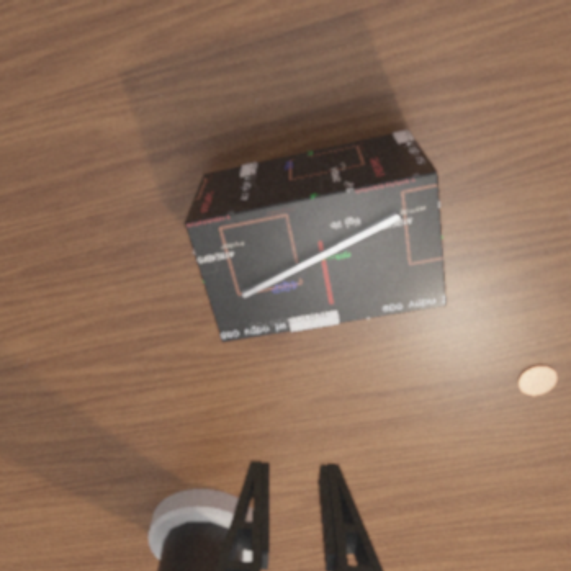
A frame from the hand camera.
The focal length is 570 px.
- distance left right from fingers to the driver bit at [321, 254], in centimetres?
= 1.8 right
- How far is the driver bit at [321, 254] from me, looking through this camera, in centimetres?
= 25.7
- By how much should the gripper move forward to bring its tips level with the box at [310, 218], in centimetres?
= 14.4
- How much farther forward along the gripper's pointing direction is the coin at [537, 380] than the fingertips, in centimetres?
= 20.1
